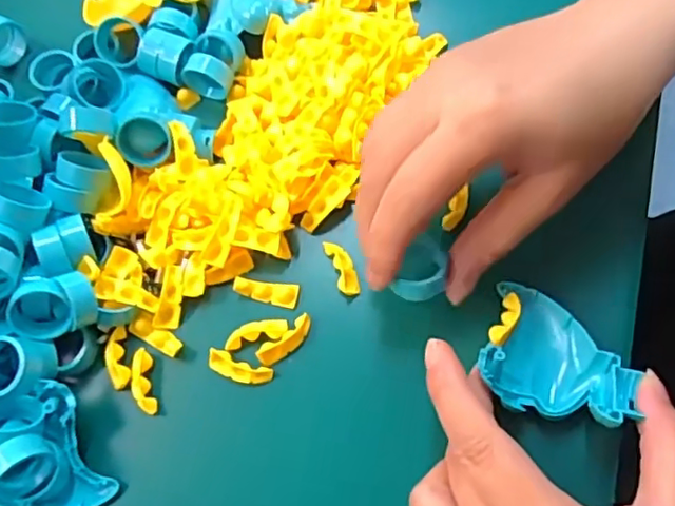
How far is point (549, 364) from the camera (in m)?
0.27
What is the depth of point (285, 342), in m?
0.29
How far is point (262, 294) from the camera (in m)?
0.30
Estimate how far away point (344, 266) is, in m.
0.30
